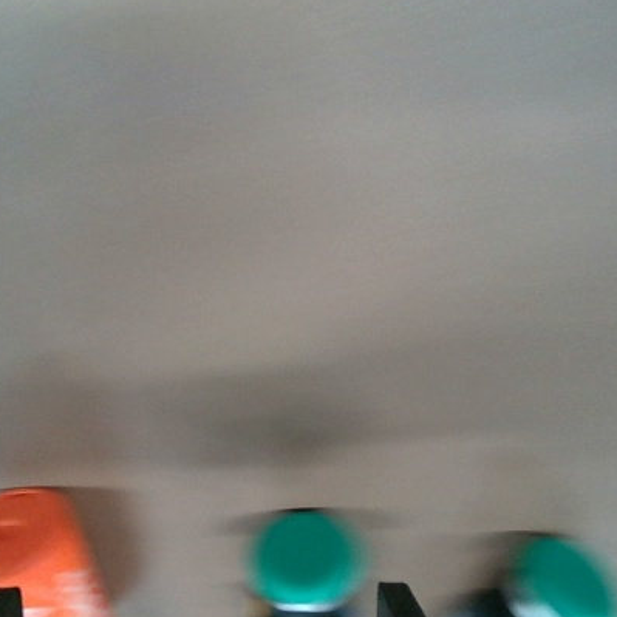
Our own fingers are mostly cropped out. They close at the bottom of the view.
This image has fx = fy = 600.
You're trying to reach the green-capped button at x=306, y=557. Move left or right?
right
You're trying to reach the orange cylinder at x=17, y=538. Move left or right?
left
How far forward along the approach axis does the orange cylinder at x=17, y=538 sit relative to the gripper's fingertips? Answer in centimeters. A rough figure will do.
4 centimeters
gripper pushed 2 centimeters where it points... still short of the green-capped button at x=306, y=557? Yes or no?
yes
